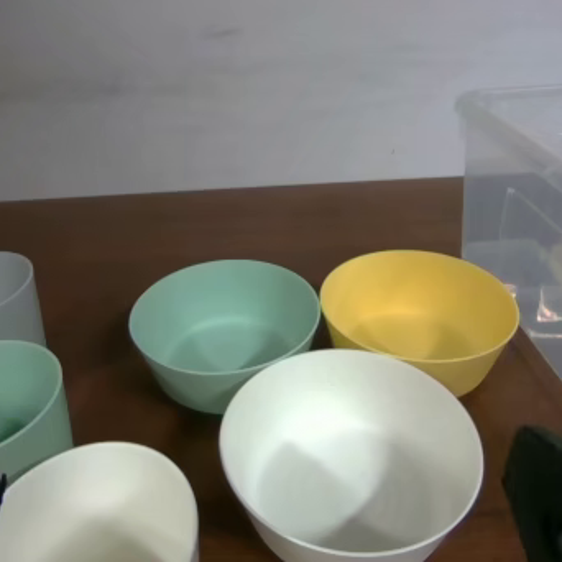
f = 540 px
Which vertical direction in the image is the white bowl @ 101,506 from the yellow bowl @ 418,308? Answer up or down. Down.
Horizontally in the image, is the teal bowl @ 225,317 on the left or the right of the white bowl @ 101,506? Right.
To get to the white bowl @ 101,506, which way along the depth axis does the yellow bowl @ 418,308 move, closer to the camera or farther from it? Closer.
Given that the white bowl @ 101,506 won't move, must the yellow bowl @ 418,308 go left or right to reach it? Left.
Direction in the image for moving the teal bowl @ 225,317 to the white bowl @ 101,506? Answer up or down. Down.
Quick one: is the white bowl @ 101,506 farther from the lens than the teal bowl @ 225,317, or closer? Closer.
